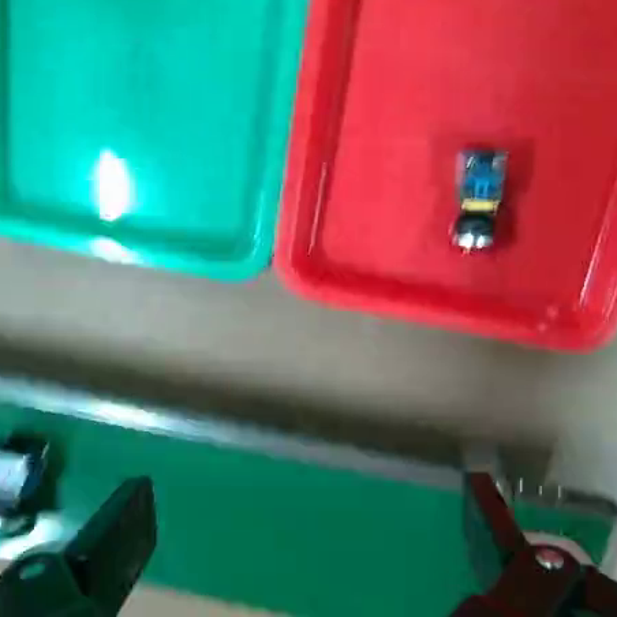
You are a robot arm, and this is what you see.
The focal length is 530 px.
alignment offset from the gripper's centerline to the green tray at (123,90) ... left 6.4 inches; up 7.1 inches
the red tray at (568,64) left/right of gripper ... right
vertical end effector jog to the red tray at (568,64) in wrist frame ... up 7.4 inches
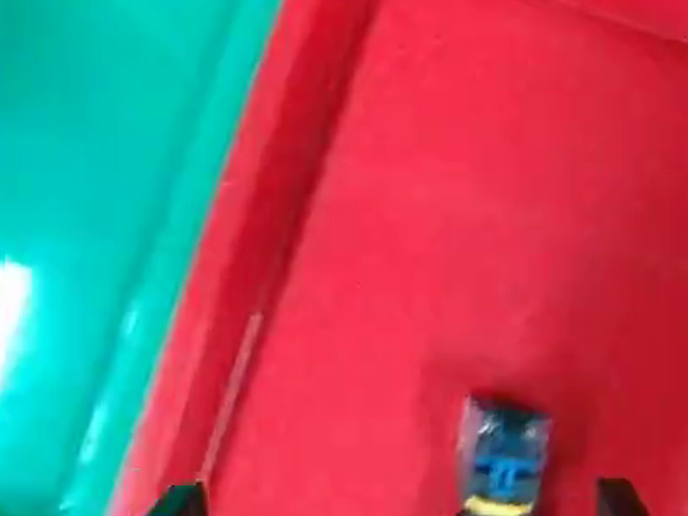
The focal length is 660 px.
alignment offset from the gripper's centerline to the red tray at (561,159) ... right 2.4 inches; up 3.2 inches
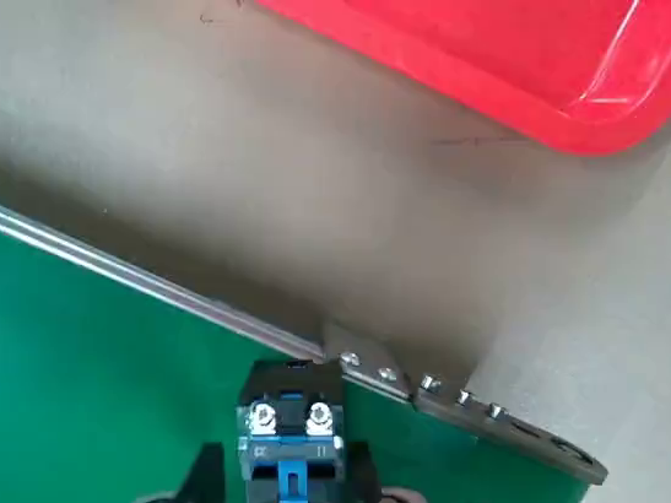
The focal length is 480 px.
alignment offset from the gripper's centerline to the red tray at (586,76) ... right 5.0 inches; up 5.7 inches
